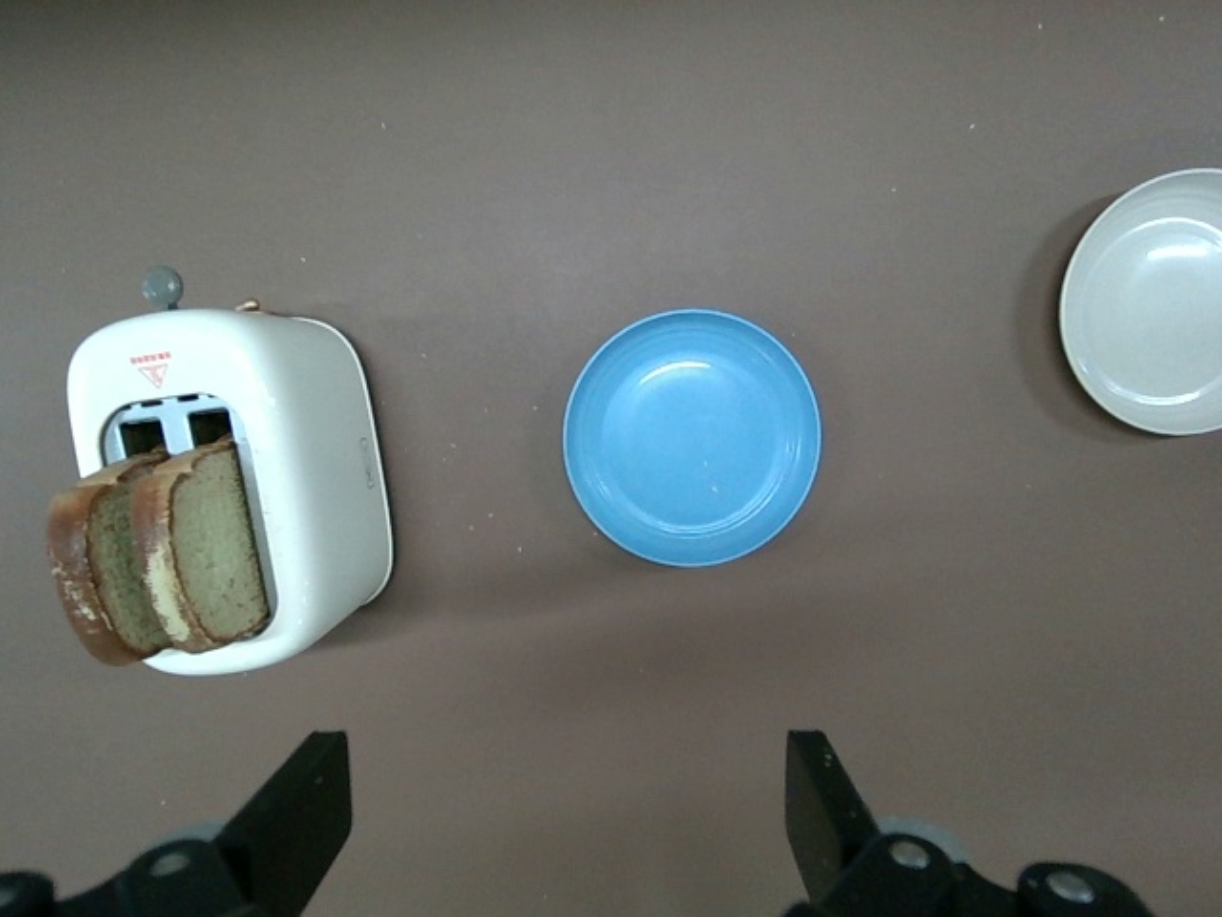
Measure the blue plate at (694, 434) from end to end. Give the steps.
Actual size ≈ 19.9 cm
Opposite edges: (692, 310), (692, 566)
Apparent size = 566 - 310 = 256 px
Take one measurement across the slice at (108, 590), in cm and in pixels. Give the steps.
Actual size ≈ 10.5 cm
Opposite edges: (106, 466), (110, 662)
Apparent size = √((110 - 106)² + (662 - 466)²) = 196 px
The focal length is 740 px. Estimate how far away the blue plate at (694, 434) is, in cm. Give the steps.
Distance from the camera = focal length × actual size / apparent size = 740 × 19.9 / 256 = 57.5 cm
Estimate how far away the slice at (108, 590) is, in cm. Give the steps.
Distance from the camera = focal length × actual size / apparent size = 740 × 10.5 / 196 = 39.6 cm
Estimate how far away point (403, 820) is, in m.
0.633
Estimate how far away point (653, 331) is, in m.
0.567
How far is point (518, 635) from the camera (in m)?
0.613
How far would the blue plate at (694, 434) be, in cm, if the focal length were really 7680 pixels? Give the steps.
Distance from the camera = focal length × actual size / apparent size = 7680 × 19.9 / 256 = 597.0 cm
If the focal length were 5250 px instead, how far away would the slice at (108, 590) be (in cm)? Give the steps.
Distance from the camera = focal length × actual size / apparent size = 5250 × 10.5 / 196 = 281.2 cm
